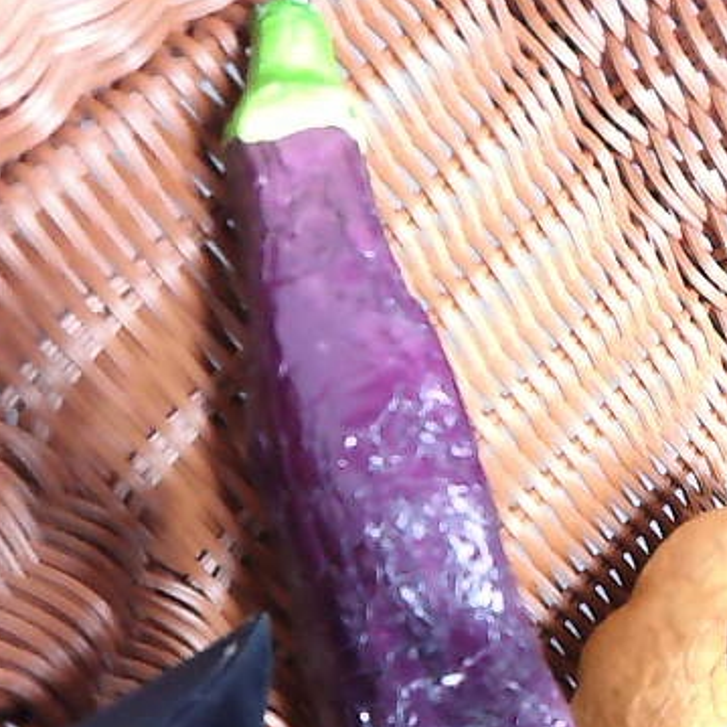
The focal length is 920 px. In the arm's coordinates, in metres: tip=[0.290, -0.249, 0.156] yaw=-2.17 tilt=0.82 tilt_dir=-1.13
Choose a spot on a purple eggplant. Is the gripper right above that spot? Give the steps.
Purple eggplant: pixel (385, 559)
Where the gripper would land: (500, 644)
Gap right in the image ≈ -0.022 m
Gap up in the image ≈ 0.008 m
Image right, in the arm's axes = (cos(yaw), sin(yaw)) = (cos(-2.17), sin(-2.17)) = (-0.564, -0.826)
Image up, in the arm's axes = (-sin(yaw), cos(yaw)) = (0.826, -0.564)
Move = gap right × image right + gap up × image up = -0.022 × (-0.564, -0.826) + 0.008 × (0.826, -0.564) = (0.019, 0.014) m
New position = tip + move = (0.290, -0.249) + (0.019, 0.014) = (0.309, -0.235) m
Length of the move = √(0.019² + 0.014²) = 0.024 m
Lined up (within 0.02 m)? 0.024 ≥ 0.02, so no
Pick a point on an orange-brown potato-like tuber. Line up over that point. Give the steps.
Orange-brown potato-like tuber: pixel (669, 677)
Where the gripper would land: (500, 644)
Gap right in the image ≈ 0.031 m
Gap up in the image ≈ -0.003 m
Image right, in the arm's axes = (cos(yaw), sin(yaw)) = (cos(-2.17), sin(-2.17)) = (-0.564, -0.826)
Image up, in the arm's axes = (-sin(yaw), cos(yaw)) = (0.826, -0.564)
Move = gap right × image right + gap up × image up = 0.031 × (-0.564, -0.826) + (-0.003) × (0.826, -0.564) = (-0.020, -0.024) m
New position = tip + move = (0.290, -0.249) + (-0.020, -0.024) = (0.270, -0.273) m
Length of the move = √((-0.020)² + (-0.024)²) = 0.031 m
Lined up to begin with (within 0.02 m)? 0.031 ≥ 0.02, so no
